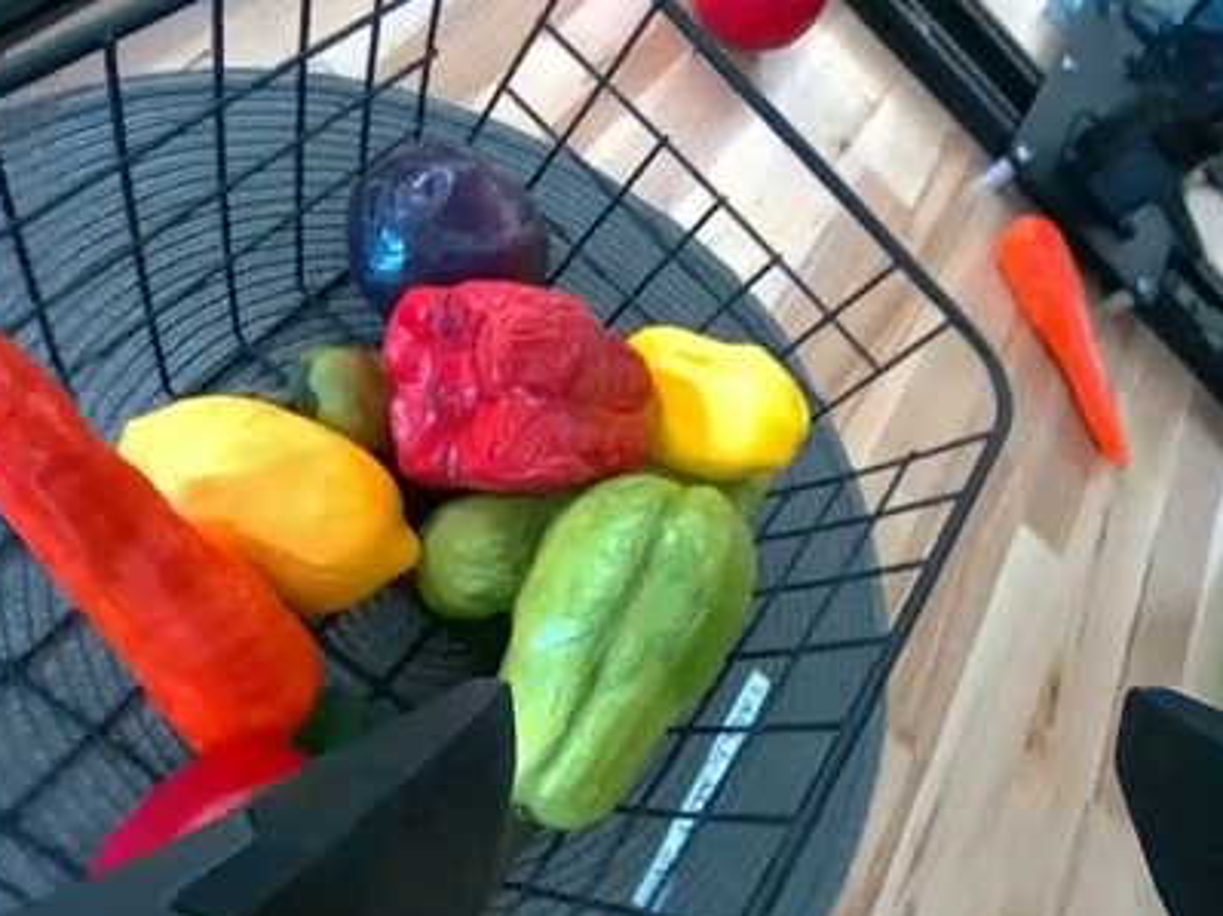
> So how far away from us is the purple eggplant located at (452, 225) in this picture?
30.5 centimetres
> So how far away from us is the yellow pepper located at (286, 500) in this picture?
25.9 centimetres
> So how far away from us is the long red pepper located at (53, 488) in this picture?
20.5 centimetres
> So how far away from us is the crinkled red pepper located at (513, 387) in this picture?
26.7 centimetres
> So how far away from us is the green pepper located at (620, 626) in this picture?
25.9 centimetres
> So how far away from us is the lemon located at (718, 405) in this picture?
31.2 centimetres
